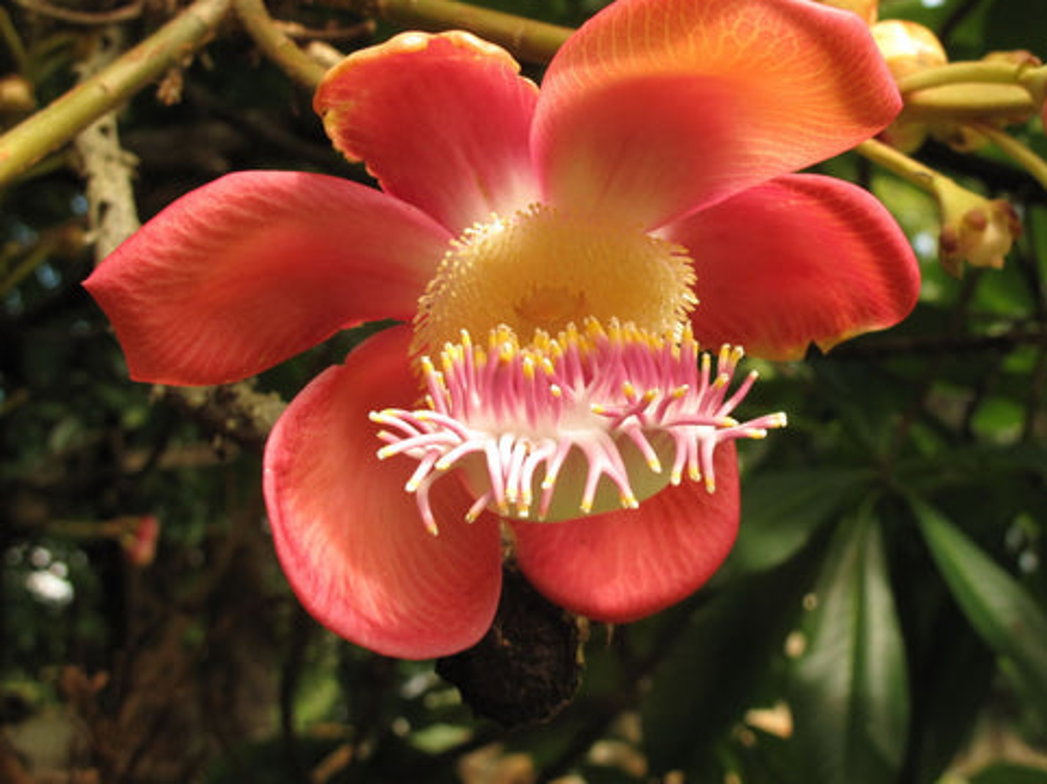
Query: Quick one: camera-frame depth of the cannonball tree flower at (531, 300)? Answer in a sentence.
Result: In camera coordinates, the cannonball tree flower at (531, 300) has a depth of 0.17 metres.
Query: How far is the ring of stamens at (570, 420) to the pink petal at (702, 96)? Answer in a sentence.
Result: Going straight from the ring of stamens at (570, 420) to the pink petal at (702, 96) covers 0.04 metres.
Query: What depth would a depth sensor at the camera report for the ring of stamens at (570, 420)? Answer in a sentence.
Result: The depth of the ring of stamens at (570, 420) is 0.16 metres.
